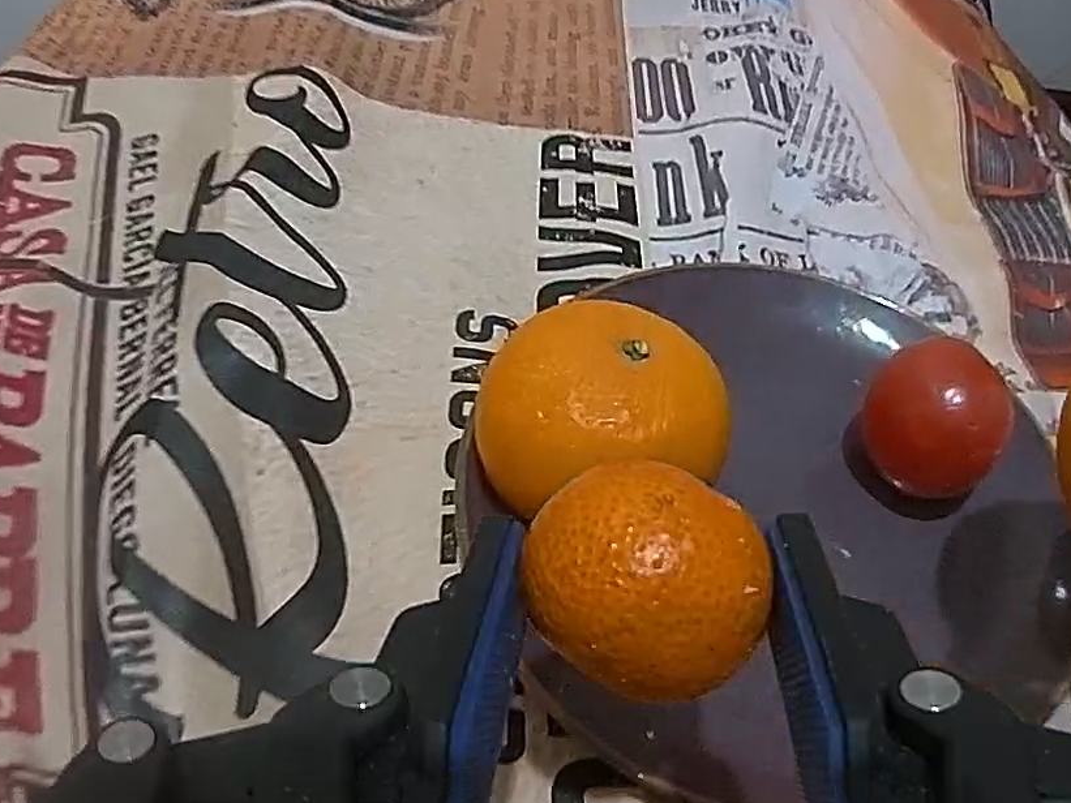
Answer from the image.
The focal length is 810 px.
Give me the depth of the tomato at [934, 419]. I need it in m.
0.227 metres.

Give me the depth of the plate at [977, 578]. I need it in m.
0.229 metres.

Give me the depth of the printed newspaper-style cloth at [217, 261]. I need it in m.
0.249 metres.

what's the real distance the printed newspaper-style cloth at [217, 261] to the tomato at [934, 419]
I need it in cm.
24.1 centimetres.

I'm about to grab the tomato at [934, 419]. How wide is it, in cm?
4.9 centimetres.

